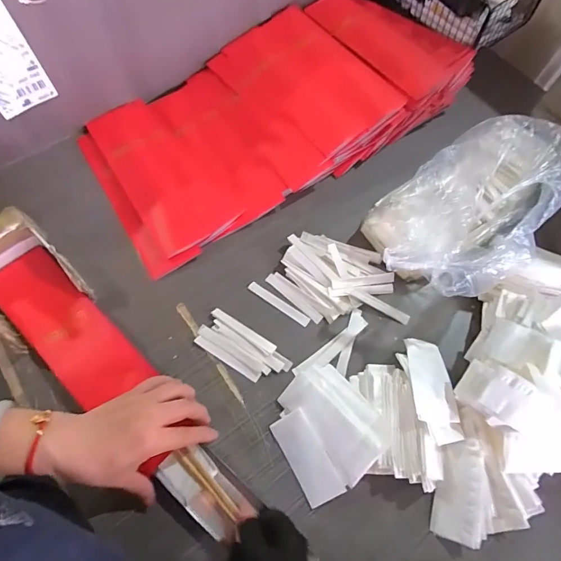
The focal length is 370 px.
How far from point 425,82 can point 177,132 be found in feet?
1.27

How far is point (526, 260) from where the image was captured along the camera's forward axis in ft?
1.30

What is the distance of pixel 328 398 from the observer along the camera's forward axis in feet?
1.36

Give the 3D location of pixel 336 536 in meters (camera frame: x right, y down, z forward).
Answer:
(0.060, 0.270, 0.394)

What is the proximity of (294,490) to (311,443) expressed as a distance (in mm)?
52

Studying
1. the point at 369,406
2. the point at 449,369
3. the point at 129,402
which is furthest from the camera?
the point at 449,369

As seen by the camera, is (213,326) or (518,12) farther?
(518,12)

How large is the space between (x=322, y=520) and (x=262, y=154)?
1.559 ft

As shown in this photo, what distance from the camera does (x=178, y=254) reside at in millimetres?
503

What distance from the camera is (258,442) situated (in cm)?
42.6

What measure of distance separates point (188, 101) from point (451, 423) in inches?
23.27

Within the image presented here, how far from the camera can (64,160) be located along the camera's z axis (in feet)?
1.86

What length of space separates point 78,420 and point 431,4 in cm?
76.3

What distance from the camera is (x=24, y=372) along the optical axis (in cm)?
44.3

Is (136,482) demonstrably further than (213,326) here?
No

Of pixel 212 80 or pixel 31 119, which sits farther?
pixel 212 80

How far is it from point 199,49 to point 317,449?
0.62 m

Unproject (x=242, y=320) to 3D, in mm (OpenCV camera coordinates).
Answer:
(-48, 51, 479)

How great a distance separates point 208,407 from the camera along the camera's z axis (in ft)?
1.43

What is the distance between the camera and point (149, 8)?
517 mm

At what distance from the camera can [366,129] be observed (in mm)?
541

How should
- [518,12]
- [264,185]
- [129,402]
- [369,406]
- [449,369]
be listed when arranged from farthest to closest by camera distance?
[518,12] > [264,185] > [449,369] > [369,406] > [129,402]

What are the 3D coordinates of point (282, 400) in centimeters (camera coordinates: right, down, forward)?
(0.3, 14.0, 43.5)
